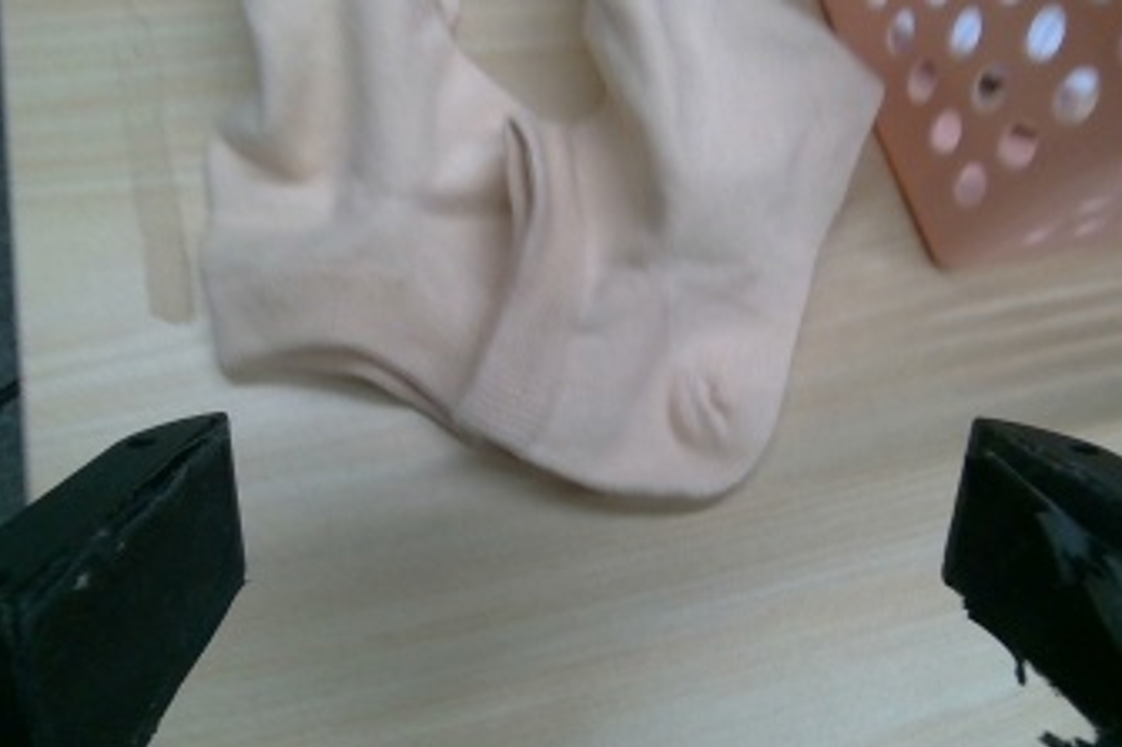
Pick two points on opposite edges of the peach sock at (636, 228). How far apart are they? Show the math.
Physical span ≈ 7.6 cm
Opposite edges: (514, 189), (807, 285)
Span in pixels = √((807 − 514)² + (285 − 189)²) = 308 px
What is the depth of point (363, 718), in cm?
14.7
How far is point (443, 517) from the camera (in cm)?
16.0
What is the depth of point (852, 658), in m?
0.163
